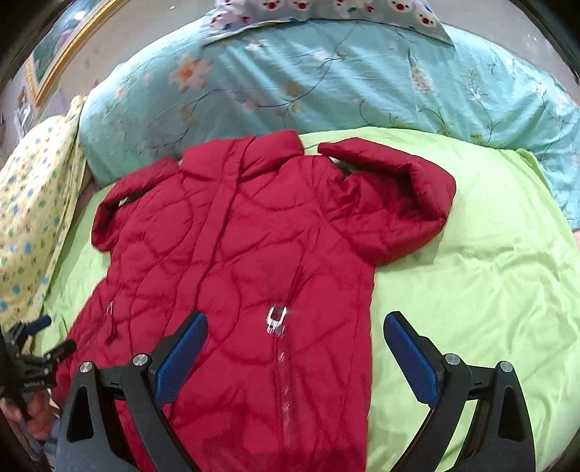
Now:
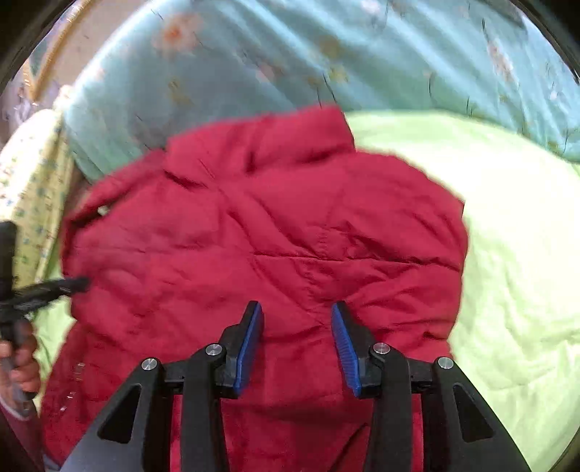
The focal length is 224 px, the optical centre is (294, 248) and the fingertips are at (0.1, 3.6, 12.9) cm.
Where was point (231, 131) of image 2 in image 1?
[228, 146]
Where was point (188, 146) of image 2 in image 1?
[197, 156]
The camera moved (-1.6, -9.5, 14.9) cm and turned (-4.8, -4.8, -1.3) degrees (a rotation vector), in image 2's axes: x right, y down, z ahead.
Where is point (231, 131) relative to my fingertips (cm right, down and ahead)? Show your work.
In image 1: (228, 146)
Lens distortion: too large to triangulate
Depth by eye ≈ 26.1 cm
Right of the camera ≈ -8.5 cm
Down from the camera ≈ -15.7 cm
Offset = (right, down, depth) - fingertips = (-8.5, -15.7, 26.1) - (0.1, 3.6, 12.9) = (-8.6, -19.3, 13.2) cm
Between the fingers? no
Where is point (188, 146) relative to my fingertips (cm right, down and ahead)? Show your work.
In image 1: (197, 156)
Lens distortion: too large to triangulate
Depth by eye ≈ 26.4 cm
Right of the camera ≈ -14.8 cm
Down from the camera ≈ -14.2 cm
Offset = (right, down, depth) - fingertips = (-14.8, -14.2, 26.4) - (0.1, 3.6, 12.9) = (-14.9, -17.8, 13.5) cm
Between the fingers? no
